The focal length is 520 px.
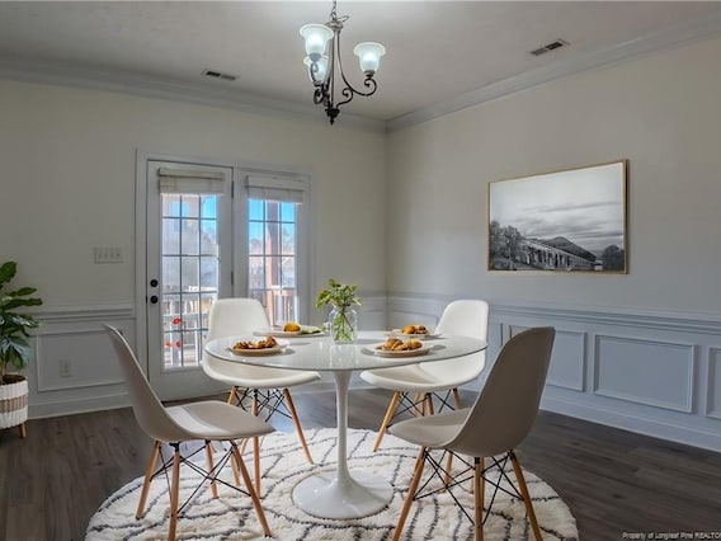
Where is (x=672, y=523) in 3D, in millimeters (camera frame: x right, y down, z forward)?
(1308, 1063, 2213)

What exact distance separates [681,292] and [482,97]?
211cm

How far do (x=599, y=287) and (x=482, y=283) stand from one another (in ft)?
3.22

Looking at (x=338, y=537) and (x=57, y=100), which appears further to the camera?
(x=57, y=100)

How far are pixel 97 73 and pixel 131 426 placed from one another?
2.51 metres

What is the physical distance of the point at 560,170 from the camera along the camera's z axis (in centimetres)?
377

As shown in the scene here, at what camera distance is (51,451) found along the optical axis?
3007mm

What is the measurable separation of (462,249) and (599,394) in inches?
62.0

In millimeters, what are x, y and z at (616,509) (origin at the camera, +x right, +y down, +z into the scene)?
(1131, 1058, 2327)

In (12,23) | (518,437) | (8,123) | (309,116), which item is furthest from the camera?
(309,116)

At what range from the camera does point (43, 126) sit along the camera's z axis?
3.65m

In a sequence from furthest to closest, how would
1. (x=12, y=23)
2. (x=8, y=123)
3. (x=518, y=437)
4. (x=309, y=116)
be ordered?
(x=309, y=116) > (x=8, y=123) > (x=12, y=23) > (x=518, y=437)

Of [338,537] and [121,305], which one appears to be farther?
[121,305]

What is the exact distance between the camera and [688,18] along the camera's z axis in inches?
119

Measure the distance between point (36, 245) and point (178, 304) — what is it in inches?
42.4

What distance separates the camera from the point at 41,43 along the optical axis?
330 centimetres

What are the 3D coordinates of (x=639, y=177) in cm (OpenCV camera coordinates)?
(178, -60, 336)

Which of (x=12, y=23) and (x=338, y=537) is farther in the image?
(x=12, y=23)

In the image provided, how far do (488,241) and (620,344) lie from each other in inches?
50.4

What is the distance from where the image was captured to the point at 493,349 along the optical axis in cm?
425

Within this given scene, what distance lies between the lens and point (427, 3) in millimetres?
2816

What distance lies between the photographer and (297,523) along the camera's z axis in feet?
7.11

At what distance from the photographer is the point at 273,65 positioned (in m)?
3.72
